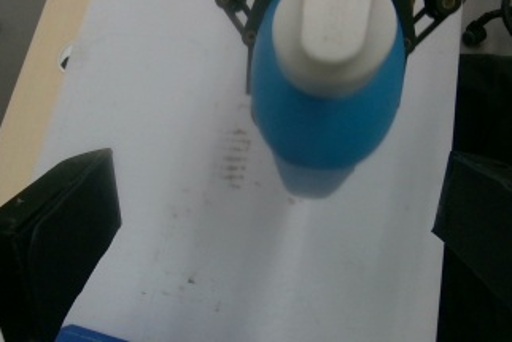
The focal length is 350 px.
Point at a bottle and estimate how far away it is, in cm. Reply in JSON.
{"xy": [329, 51], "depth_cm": 8.5}
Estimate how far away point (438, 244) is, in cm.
36.0
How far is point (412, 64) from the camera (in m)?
0.412
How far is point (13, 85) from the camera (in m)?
1.311
